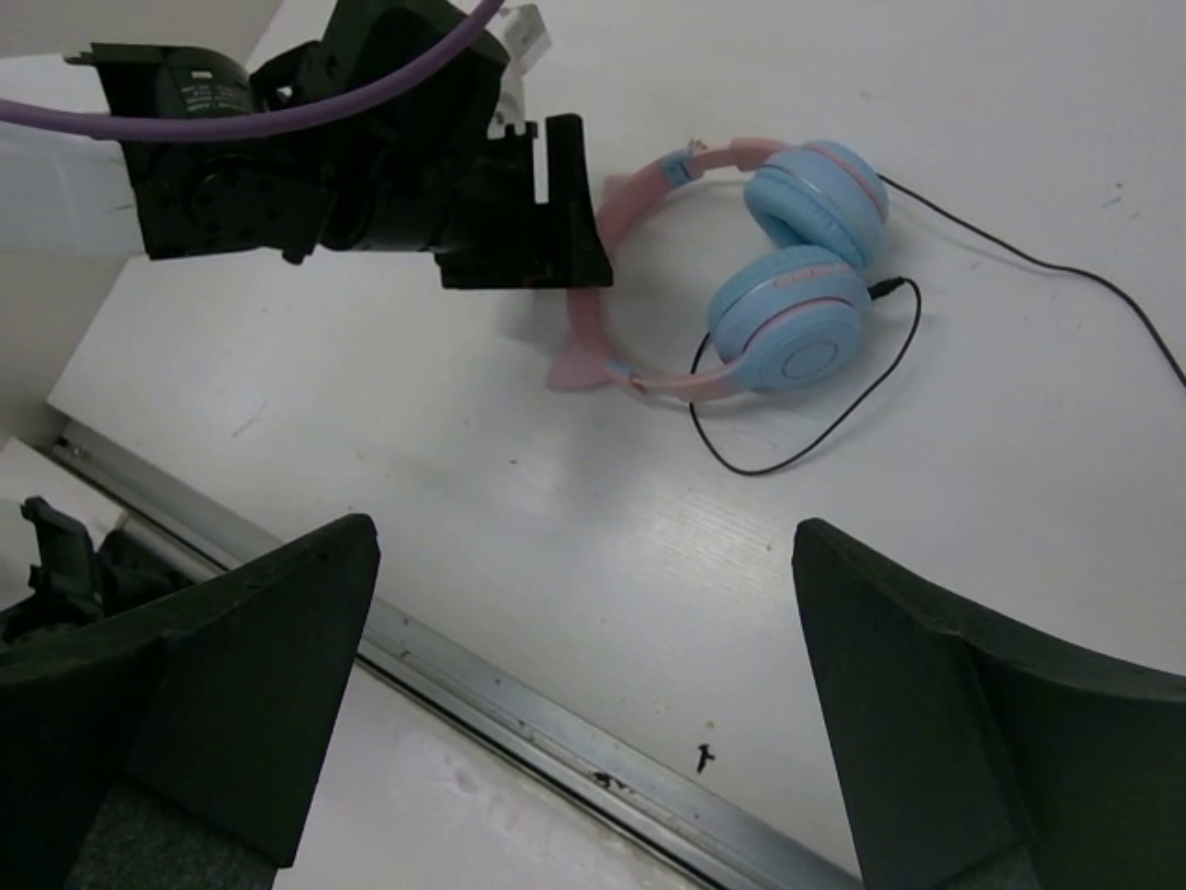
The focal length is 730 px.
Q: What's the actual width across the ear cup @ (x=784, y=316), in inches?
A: 3.4in
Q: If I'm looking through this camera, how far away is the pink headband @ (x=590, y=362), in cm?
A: 50.3cm
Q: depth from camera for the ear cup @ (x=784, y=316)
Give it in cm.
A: 38.6cm
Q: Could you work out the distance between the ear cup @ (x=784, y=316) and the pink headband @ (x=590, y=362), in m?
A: 0.159m
